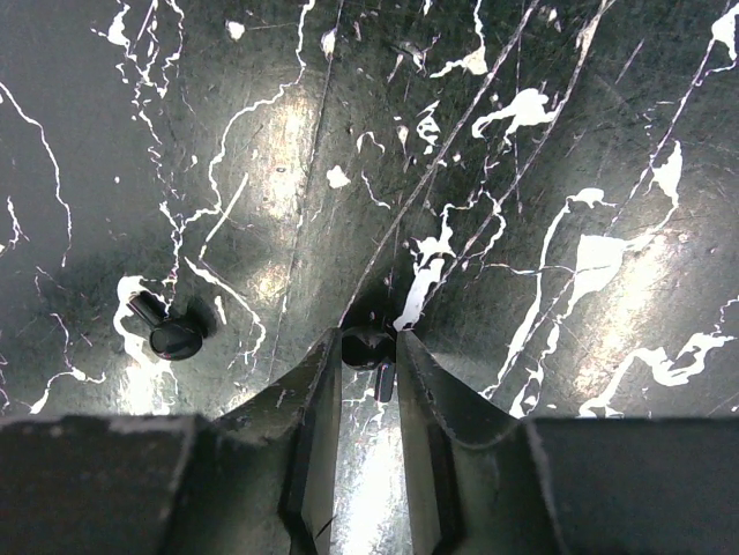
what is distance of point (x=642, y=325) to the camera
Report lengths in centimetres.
13.6

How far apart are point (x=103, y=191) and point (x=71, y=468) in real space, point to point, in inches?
5.7

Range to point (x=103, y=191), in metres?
0.151

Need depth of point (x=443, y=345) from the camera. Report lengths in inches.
5.9

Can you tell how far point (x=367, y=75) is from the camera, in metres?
0.123

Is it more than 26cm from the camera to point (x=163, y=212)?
Nope.

